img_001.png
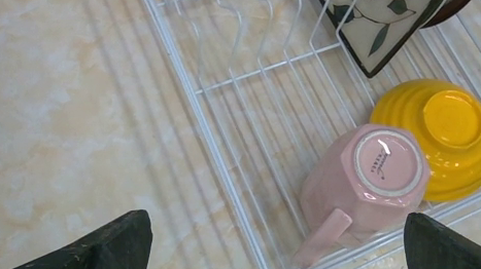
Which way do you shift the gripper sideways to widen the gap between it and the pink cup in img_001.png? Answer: left
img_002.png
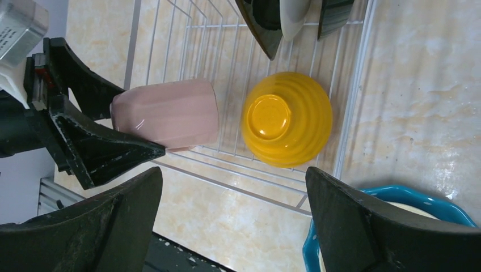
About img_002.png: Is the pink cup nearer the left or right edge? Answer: left
